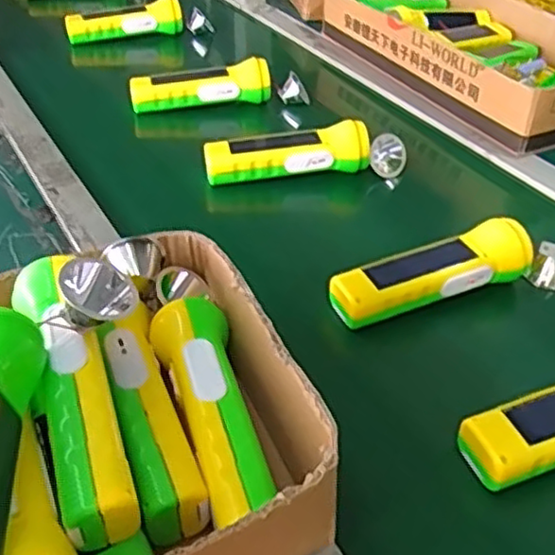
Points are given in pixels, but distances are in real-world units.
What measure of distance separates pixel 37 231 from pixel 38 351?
27.8cm

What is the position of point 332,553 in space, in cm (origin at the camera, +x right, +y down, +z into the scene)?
(3.0, 15.1, 37.9)

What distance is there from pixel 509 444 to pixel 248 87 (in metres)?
0.535

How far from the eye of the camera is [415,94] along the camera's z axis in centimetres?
83.5

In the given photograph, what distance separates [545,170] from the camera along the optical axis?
708 millimetres

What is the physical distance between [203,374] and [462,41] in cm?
66.3

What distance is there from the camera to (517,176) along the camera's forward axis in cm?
73.2

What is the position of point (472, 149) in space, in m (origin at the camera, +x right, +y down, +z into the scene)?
(0.224, -0.147, 0.777)

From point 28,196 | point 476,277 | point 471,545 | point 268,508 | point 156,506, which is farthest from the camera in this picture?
point 28,196

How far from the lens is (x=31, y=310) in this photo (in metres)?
0.396

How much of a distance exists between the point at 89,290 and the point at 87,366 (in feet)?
0.136

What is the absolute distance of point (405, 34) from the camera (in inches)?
32.26

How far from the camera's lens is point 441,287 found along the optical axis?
1.741 feet

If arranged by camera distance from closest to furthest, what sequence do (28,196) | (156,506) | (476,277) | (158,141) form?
(156,506) → (476,277) → (28,196) → (158,141)

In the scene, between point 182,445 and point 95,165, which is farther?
point 95,165

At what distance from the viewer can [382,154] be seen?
2.308 feet

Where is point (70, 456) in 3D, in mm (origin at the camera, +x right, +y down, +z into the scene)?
(-98, 84, 325)

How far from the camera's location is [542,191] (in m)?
0.709

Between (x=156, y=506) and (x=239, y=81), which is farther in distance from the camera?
(x=239, y=81)

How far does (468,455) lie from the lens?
0.430 m

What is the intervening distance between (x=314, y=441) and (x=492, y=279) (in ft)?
0.904

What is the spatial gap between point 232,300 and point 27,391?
0.141m

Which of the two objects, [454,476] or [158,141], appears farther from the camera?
[158,141]
